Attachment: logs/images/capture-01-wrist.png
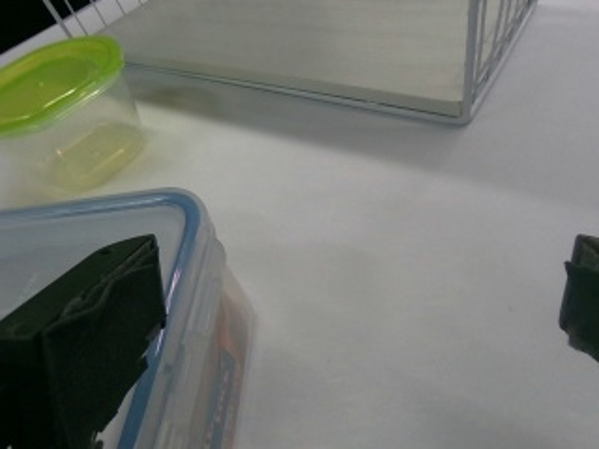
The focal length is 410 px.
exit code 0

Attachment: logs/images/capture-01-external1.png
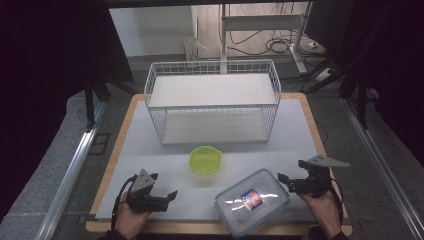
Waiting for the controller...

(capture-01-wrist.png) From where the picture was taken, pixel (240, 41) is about 34 cm away.
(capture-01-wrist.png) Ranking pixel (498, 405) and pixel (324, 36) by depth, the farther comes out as pixel (324, 36).
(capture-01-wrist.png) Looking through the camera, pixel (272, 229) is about 21 cm away.
